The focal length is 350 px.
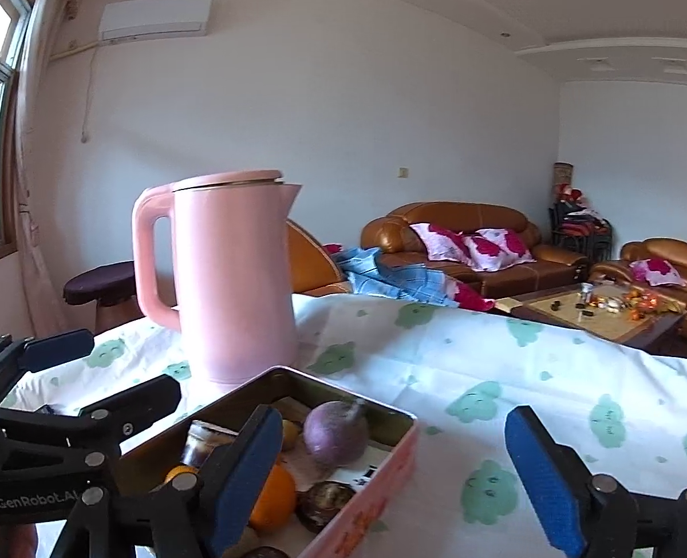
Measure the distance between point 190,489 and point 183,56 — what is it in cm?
274.3

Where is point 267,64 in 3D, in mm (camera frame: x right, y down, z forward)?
(-617, -1597, 2233)

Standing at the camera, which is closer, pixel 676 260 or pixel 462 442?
pixel 462 442

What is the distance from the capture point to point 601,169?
10.845ft

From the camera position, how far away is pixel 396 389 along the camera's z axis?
36.2 cm

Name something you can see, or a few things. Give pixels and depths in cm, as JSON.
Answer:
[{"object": "orange", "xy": [273, 498], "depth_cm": 17.9}, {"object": "purple fruit", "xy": [334, 434], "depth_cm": 23.8}, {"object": "tin", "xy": [330, 539], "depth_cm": 14.9}]

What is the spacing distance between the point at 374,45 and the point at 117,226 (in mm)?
2438

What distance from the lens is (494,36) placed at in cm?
294.5

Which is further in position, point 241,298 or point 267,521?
point 241,298

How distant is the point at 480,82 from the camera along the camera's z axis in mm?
3073

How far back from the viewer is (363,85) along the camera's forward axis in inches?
102.03

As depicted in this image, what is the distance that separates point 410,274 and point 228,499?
5.171 ft

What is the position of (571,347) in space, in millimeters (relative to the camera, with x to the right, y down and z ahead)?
(250, 72, 324)

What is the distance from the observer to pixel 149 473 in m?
0.21

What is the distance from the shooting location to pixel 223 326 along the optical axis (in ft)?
1.15

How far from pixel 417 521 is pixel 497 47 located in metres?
4.34

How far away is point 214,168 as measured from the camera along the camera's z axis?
89.05 inches

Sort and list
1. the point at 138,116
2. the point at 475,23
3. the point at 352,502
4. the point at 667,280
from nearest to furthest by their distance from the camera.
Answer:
1. the point at 352,502
2. the point at 138,116
3. the point at 667,280
4. the point at 475,23
